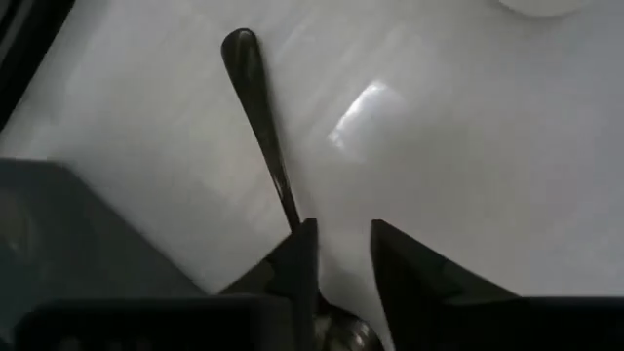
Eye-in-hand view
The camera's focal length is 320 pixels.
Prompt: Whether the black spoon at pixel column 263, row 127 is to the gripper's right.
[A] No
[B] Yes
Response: A

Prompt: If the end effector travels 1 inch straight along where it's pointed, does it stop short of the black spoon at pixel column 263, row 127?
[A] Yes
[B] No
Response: A

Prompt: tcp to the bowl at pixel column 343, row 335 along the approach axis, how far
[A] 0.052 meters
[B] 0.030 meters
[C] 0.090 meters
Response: B

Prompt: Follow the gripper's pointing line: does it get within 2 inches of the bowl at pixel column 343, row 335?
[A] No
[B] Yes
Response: A

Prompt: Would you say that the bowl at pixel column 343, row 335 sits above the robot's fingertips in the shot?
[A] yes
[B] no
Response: B

